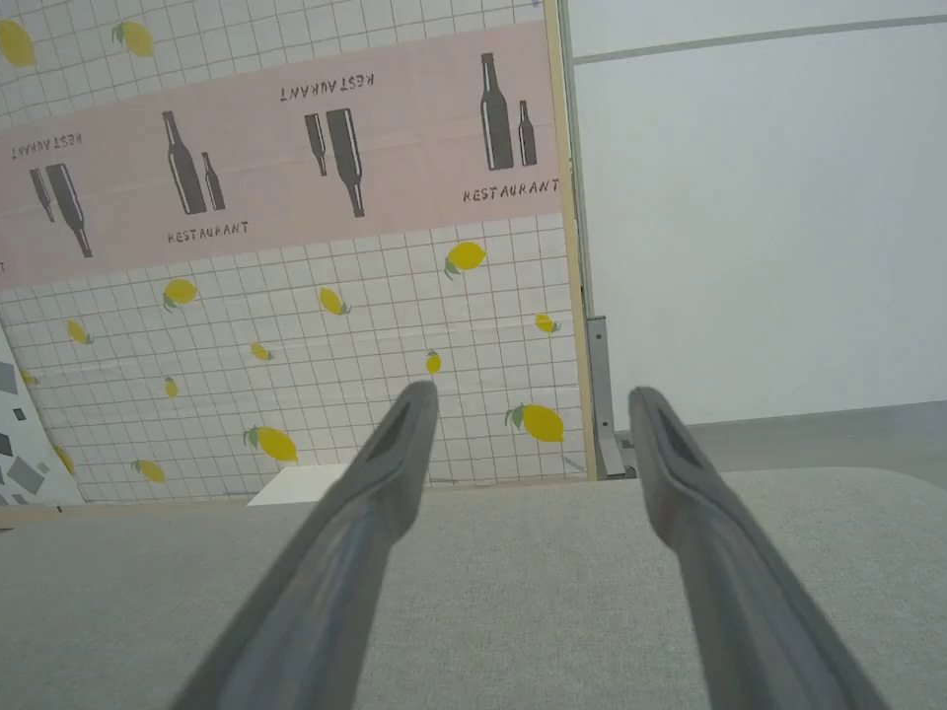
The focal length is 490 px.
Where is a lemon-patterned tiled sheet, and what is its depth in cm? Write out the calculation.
Pixel: (220, 366)
Edges: (277, 249), (302, 464)
Size in pixels = sqrt((302 - 277)^2 + (464 - 249)^2) = 216 px
Actual size: about 47.2 cm
Distance from the camera = focal length * actual size / size in pixels = 490 * 47.2 / 216 = 107.1 cm
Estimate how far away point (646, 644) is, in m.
0.305
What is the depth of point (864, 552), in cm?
36.1
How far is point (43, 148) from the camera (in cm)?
90.7
